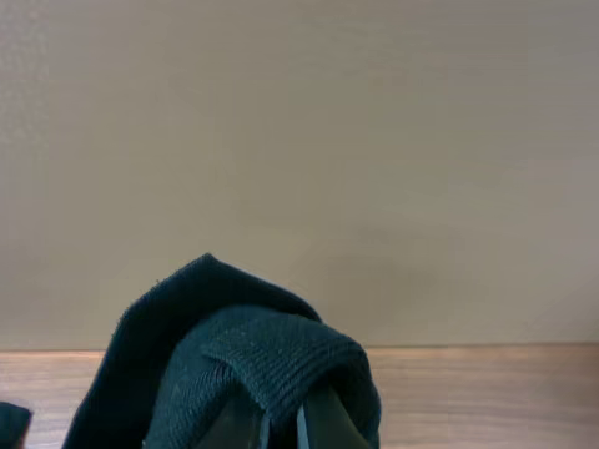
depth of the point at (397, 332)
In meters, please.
The distance between the lens and the point at (397, 332) is 0.586 metres.
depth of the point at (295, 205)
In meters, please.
The distance between the lens and the point at (295, 205) is 0.399 metres.
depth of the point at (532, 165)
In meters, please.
The distance between the lens and the point at (532, 165) is 0.392 metres.
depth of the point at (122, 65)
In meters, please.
The distance between the lens and the point at (122, 65) is 0.289 metres.
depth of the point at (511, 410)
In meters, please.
The distance between the lens and the point at (511, 410) is 0.564 metres.
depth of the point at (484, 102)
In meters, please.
The distance between the lens and the point at (484, 102) is 0.340 metres.
